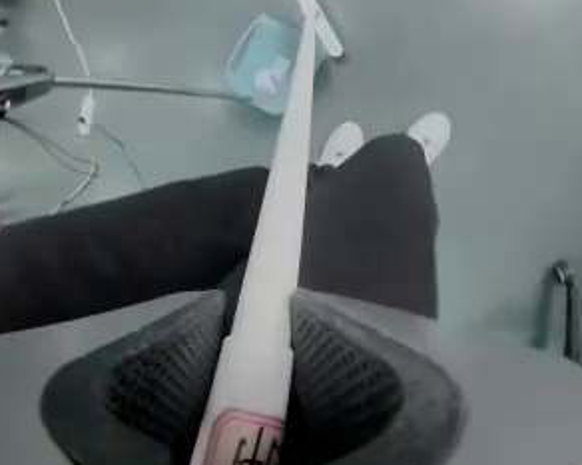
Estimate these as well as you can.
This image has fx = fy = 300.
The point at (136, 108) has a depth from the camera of 111.0 cm.
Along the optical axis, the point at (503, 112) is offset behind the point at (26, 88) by 44.4 cm.
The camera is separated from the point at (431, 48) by 69.7 cm.
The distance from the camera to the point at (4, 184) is 188.1 cm.
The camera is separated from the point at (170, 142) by 111.4 cm.
